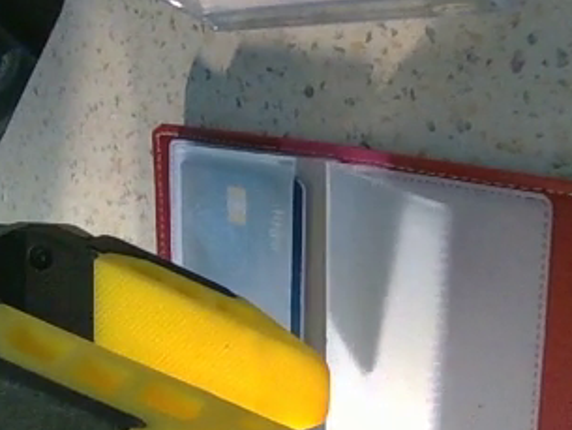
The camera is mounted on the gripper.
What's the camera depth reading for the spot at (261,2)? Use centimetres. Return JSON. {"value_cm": 20.2}
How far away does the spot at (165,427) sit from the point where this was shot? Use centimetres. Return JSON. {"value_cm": 10.8}
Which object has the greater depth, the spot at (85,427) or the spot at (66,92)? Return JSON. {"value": "spot at (66,92)"}
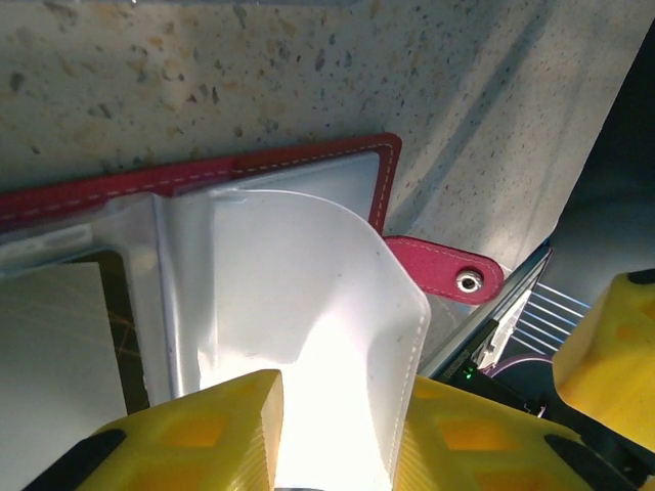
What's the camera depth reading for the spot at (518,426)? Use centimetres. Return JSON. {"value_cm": 6.4}
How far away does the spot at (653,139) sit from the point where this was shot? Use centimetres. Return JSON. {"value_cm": 46.3}
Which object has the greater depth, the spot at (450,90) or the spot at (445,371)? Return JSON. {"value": "spot at (445,371)"}
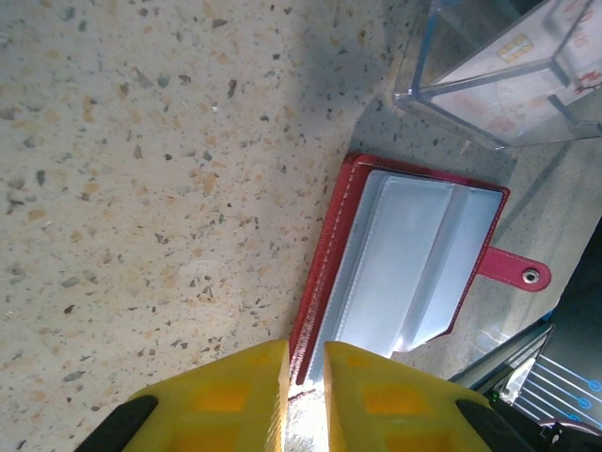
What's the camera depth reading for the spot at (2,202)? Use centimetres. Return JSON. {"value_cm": 6.9}
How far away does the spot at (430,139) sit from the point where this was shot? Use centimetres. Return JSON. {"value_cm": 15.7}
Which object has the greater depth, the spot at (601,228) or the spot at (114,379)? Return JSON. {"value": "spot at (601,228)"}
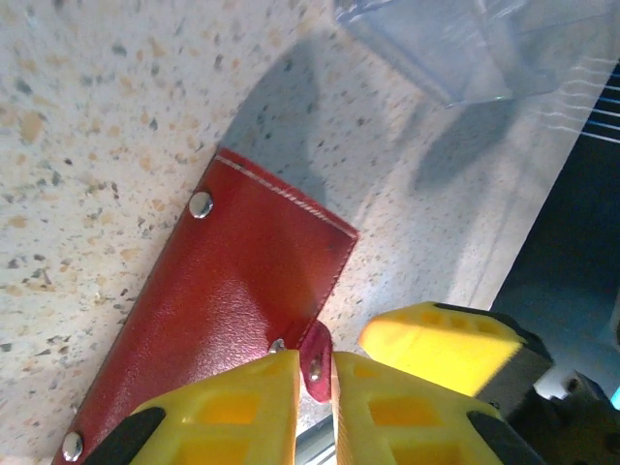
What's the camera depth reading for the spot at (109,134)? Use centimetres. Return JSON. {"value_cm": 8.3}
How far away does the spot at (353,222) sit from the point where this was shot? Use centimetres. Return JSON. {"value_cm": 17.7}
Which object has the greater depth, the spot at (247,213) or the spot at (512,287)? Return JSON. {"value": "spot at (512,287)"}
